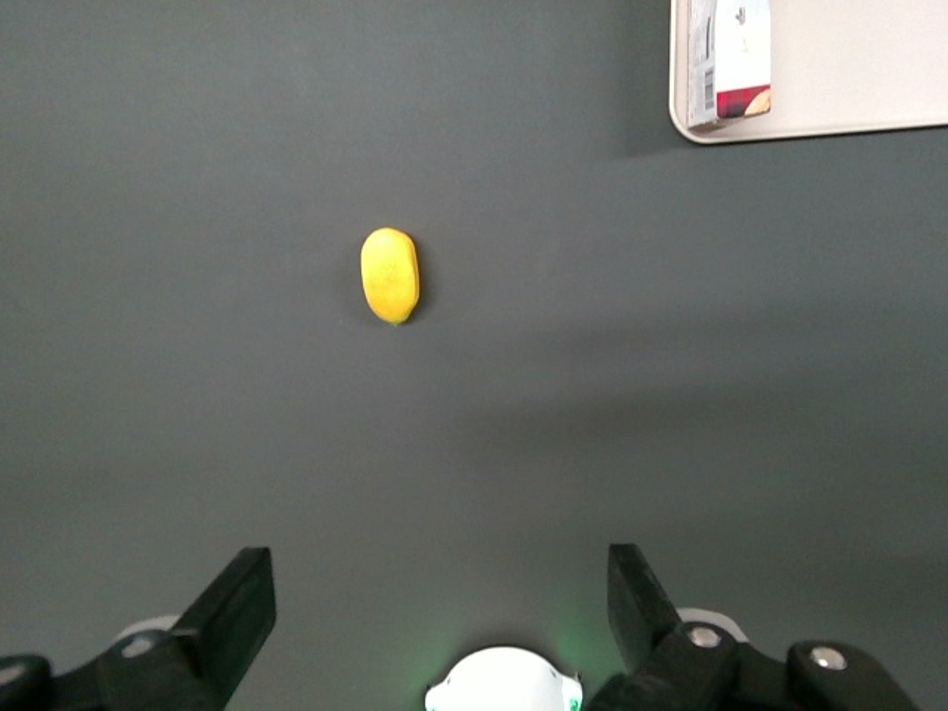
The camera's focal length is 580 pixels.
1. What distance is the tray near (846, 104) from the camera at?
approximately 49.6 centimetres
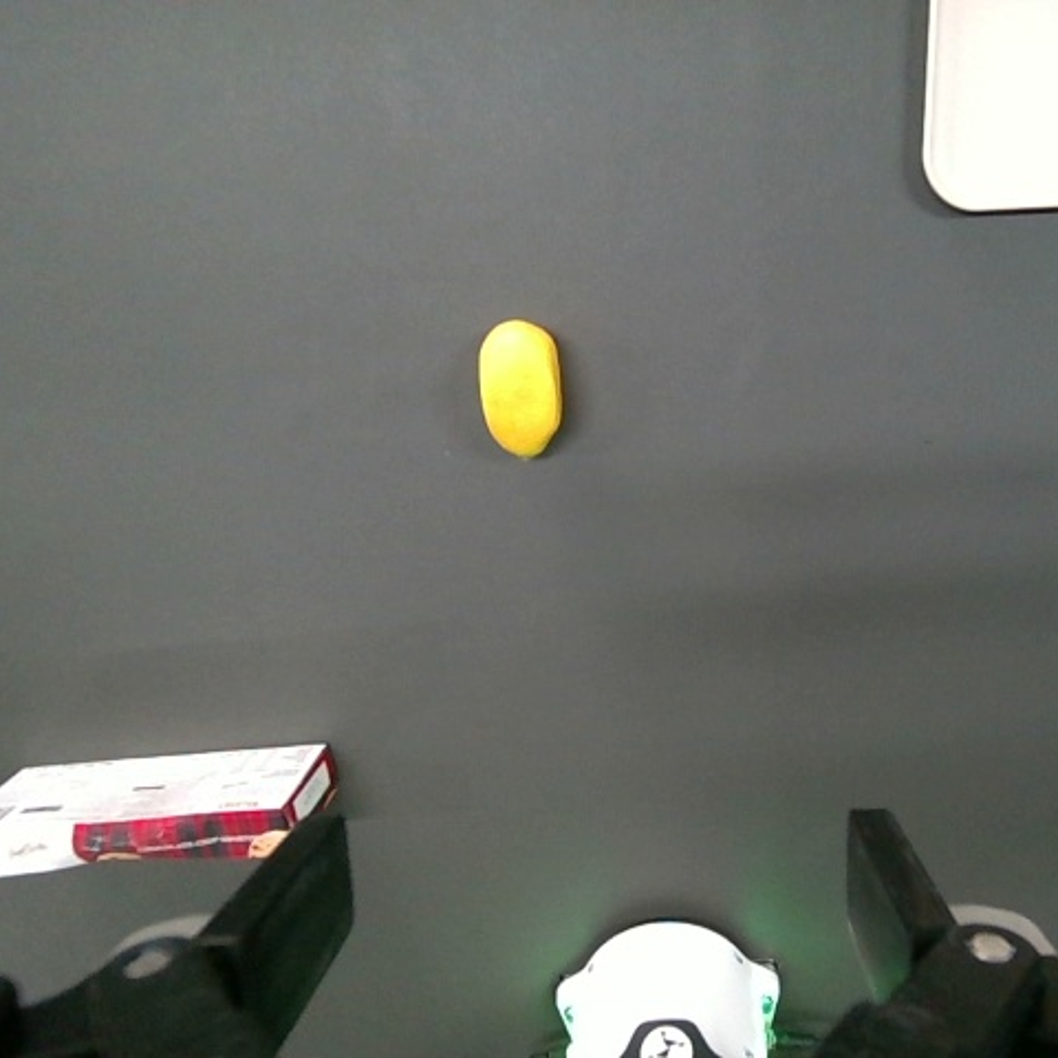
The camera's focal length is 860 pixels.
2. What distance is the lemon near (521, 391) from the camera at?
approximately 52.5 centimetres
